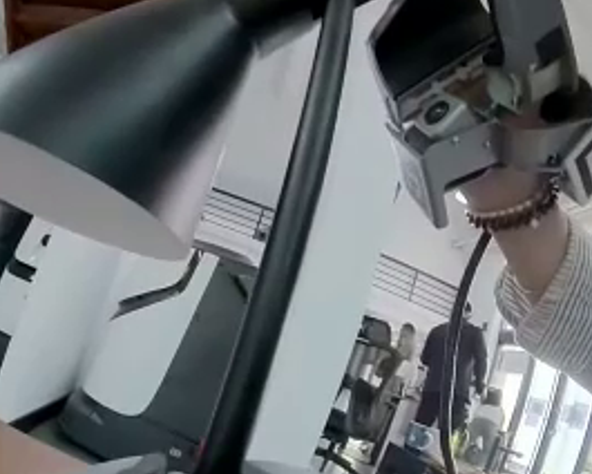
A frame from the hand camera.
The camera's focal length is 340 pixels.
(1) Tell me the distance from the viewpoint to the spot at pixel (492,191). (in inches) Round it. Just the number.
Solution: 10
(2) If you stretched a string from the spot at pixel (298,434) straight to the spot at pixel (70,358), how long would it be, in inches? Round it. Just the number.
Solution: 44
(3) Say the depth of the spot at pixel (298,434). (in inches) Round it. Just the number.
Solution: 33
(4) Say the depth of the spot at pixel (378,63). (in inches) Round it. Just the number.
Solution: 9
